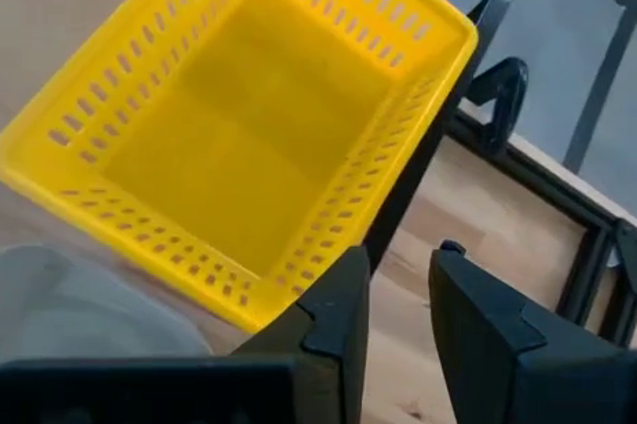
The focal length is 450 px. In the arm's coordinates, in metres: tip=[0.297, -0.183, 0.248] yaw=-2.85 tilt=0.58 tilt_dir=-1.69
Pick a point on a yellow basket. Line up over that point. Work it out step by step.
Yellow basket: at (215, 138)
Going straight down, the gripper lands at: (290, 262)
Gap right in the picture ≈ -0.052 m
Gap up in the picture ≈ 0.057 m
Picture right, in the arm's axes = (cos(yaw), sin(yaw)) = (cos(-2.85), sin(-2.85)) = (-0.958, -0.287)
Picture up, in the arm's axes = (-sin(yaw), cos(yaw)) = (0.287, -0.958)
Move = gap right · picture right + gap up · picture up = -0.052 · (-0.958, -0.287) + 0.057 · (0.287, -0.958) = (0.066, -0.040) m
Goal = tip + move = (0.297, -0.183) + (0.066, -0.040) = (0.363, -0.223) m
Distance to move = √(0.066² + (-0.040)²) = 0.077 m
Lined up already (within 0.02 m)? 0.077 ≥ 0.02, so no
